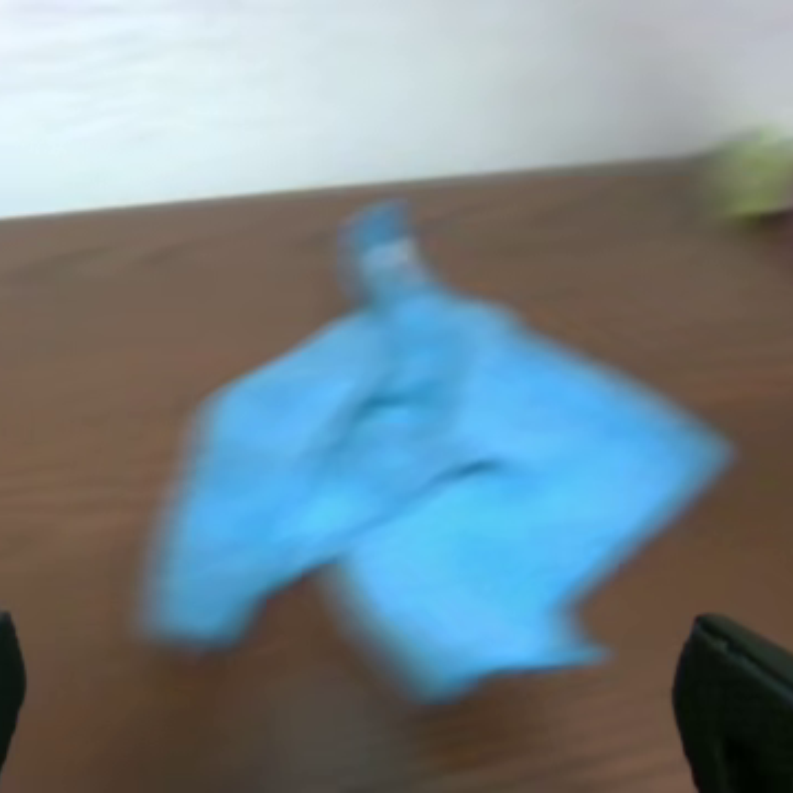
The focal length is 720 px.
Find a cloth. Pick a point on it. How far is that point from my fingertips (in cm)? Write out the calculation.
Where the fingertips would meet: at (335, 650), depth ≈ 9.5 cm
Cloth: at (432, 454), depth ≈ 34.6 cm
Ahead = object depth − fingertip depth = 34.6 − 9.5 = 25.1 cm
Right of the fingertips ≈ 4.4 cm
Down from the fingertips ≈ -0.6 cm
Distance = √(ahead² + right² + down²) = √(25.1² + 4.4² + (-0.6)²) = 25.5 cm
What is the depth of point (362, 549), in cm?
30.9
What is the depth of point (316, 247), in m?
0.55
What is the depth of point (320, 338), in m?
0.42
